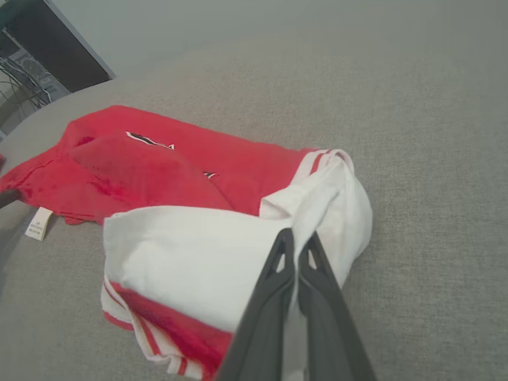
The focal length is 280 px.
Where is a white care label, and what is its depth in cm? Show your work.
Position in the image: (39, 223)
Edge pixels: (33, 237), (47, 209)
Size in the image = sqrt((47 - 33)^2 + (237 - 209)^2) = 31 px
Actual size: about 3.3 cm
Depth = focal length * actual size / size in the image = 280 * 3.3 / 31 = 29.8 cm
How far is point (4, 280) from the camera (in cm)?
26.9
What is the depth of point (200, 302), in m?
0.11
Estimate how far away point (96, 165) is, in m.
0.22
